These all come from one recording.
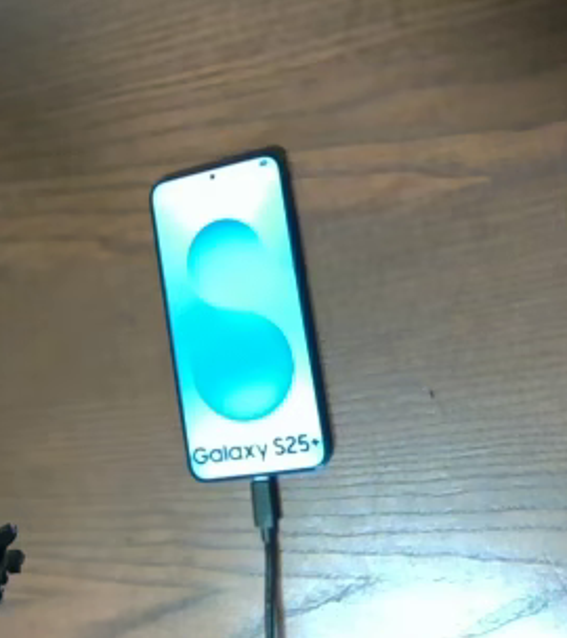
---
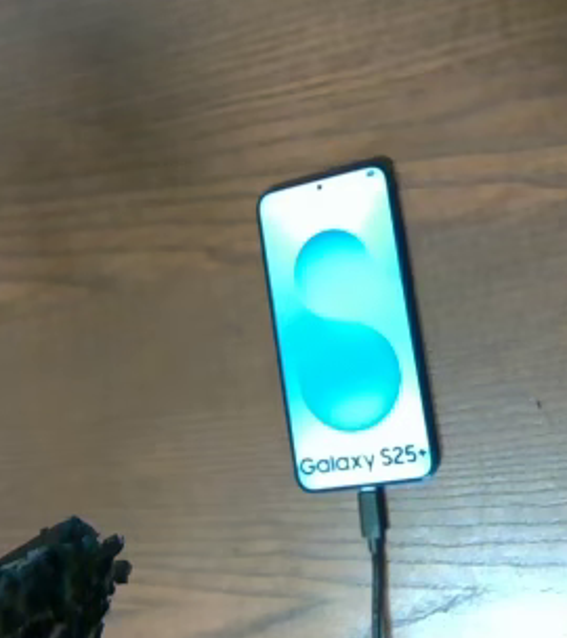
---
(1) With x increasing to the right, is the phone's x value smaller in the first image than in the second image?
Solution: Yes
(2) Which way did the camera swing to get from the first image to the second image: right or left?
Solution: Left
